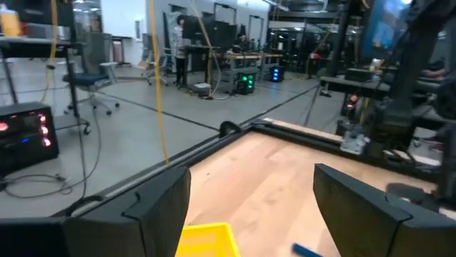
sideways move needed to align with the yellow tray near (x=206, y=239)? Answer in centimetres. 4.0 centimetres to the left
How far in front of the end effector tip, along its axis, is the yellow tray? Answer in centimetres. 13.2 centimetres
Tell me the up/down offset of the yellow tray relative to the end effector's line of sight in the wrist image. Answer in centimetres. 17.5 centimetres down
